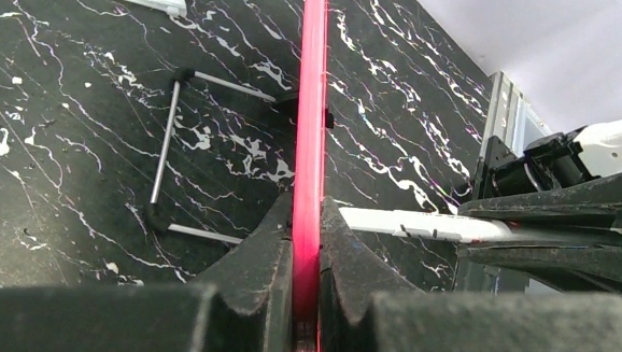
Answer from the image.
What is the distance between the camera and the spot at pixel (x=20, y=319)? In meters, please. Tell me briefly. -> The camera is 0.033 m from the spot at pixel (x=20, y=319).
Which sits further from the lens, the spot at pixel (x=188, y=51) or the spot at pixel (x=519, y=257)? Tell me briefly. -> The spot at pixel (x=188, y=51) is deeper.
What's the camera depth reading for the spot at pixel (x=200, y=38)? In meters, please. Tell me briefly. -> It's about 0.456 m away.
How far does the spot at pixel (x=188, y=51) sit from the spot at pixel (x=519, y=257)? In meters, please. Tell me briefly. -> I'd say 0.364 m.
